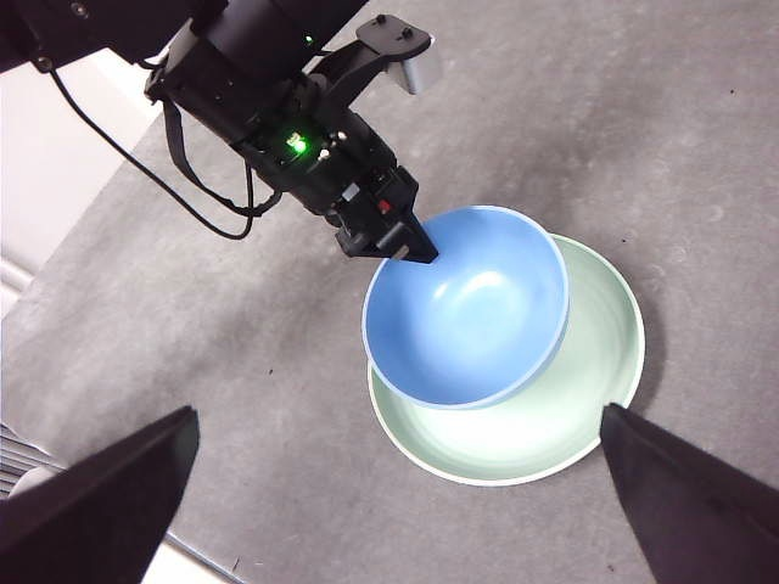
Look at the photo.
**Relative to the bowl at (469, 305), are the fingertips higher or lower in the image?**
Lower

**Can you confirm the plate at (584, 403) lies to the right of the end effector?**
Yep

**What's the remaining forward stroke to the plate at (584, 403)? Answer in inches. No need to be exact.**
8 in

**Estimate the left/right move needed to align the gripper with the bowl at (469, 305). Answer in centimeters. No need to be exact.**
5 cm to the right

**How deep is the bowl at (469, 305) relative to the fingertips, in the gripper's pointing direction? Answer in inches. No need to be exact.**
10 in

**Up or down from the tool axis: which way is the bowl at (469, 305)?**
Down

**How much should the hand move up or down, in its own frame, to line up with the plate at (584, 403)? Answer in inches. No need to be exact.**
5 in down

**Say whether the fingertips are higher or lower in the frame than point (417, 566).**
Higher

